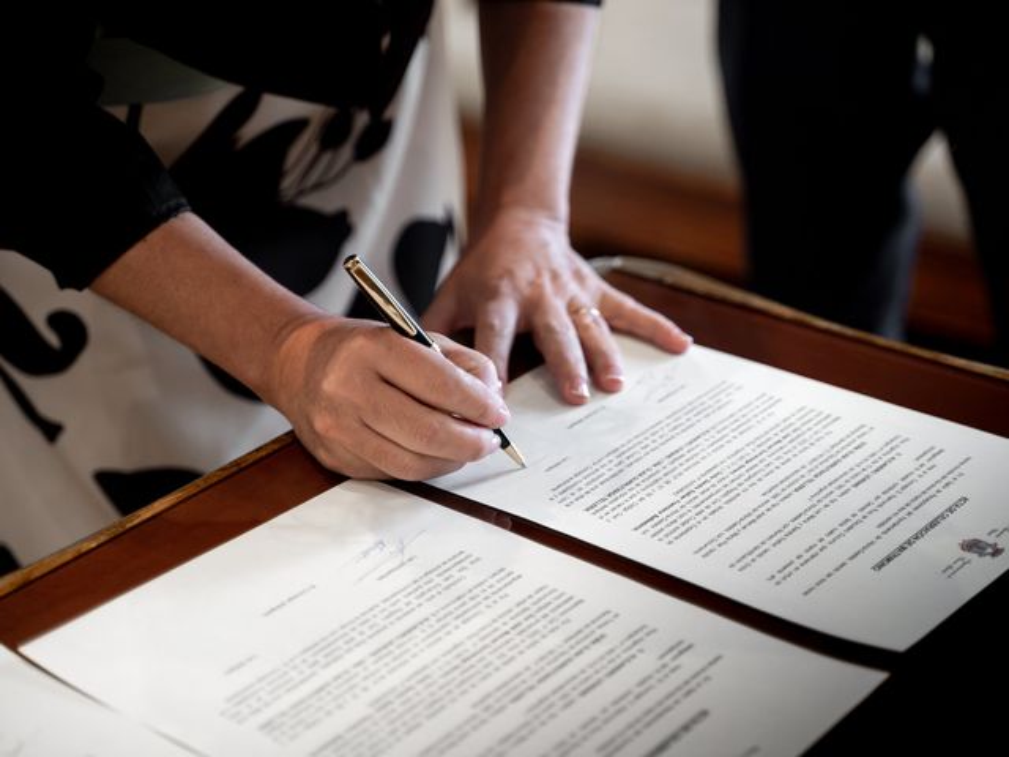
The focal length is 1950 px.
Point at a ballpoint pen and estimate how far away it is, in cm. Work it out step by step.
Pixel: (405, 325)
Edge pixels: (347, 257), (524, 467)
Size in the image = √((524 − 347)² + (467 − 257)²) = 275 px
Physical size ≈ 12.8 cm
Depth = focal length × physical size / size in the image = 1950 × 12.8 / 275 = 90.8 cm
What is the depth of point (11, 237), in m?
0.95
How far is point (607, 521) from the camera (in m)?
0.89
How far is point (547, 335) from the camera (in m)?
1.02
